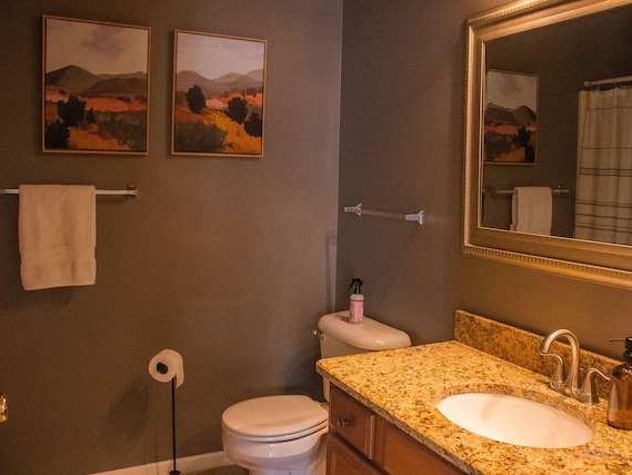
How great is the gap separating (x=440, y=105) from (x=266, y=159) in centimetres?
92

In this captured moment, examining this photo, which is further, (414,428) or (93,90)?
(93,90)

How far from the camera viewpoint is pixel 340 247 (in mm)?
2998

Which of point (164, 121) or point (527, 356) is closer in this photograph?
point (527, 356)

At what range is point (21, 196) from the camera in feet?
7.86

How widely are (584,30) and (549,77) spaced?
160mm

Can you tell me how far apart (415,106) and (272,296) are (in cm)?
112

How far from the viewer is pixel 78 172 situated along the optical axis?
2548 millimetres

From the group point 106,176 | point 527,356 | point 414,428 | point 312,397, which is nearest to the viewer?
point 414,428

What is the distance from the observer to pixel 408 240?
2.45m

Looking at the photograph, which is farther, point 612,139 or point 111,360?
point 111,360

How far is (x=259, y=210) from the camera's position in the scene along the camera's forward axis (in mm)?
2863

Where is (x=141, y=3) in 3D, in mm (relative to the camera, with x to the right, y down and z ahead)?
(-720, -963, 2586)

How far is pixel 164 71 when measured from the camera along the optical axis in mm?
2643

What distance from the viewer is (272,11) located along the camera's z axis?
2.81 meters

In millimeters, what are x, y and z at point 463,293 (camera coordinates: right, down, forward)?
(513, 193, 2153)

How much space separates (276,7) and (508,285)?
65.5 inches

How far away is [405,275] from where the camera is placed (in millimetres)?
2472

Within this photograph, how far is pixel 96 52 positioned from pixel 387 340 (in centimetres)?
163

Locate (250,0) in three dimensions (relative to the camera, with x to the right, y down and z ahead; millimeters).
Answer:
(-289, -1047, 2762)

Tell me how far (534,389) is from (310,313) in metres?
1.50

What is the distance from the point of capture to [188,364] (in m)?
2.80

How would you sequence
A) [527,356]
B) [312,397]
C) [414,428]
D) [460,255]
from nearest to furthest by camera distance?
[414,428] < [527,356] < [460,255] < [312,397]
